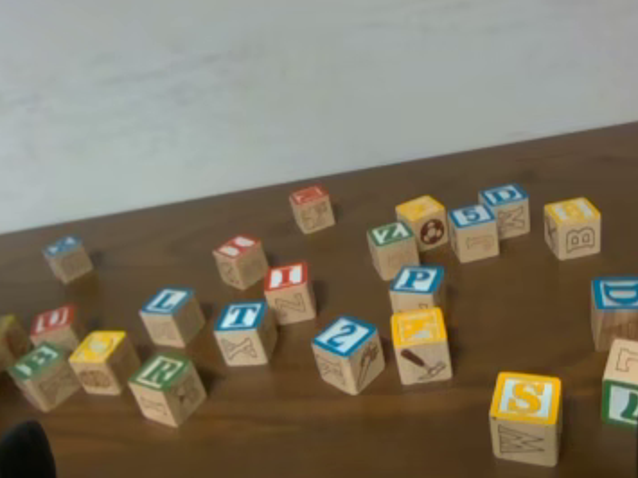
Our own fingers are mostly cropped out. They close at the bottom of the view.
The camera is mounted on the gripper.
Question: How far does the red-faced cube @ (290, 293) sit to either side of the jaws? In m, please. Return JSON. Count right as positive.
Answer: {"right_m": -0.035}

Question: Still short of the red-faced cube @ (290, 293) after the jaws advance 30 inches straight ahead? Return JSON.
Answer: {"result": false}

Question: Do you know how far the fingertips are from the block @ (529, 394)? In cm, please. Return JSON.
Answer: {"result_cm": 20.7}

